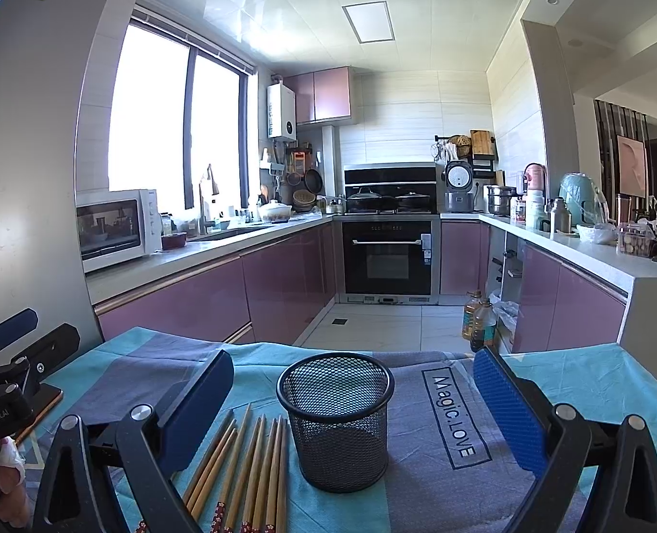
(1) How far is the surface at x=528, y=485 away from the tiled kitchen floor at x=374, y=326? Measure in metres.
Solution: They're about 2.06 m apart.
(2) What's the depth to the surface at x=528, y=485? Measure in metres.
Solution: 0.15 m from the camera.
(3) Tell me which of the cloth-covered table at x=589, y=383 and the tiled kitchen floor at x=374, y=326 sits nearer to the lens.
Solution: Closer: the cloth-covered table
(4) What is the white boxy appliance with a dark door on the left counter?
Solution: It is a microwave oven.
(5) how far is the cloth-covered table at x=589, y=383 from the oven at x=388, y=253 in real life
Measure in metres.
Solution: My estimate is 2.27 m.
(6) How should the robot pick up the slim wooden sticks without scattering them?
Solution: Grip a few gently mid-length
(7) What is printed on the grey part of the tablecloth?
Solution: The words "Magic Love" are printed inside a dark rectangular outline.
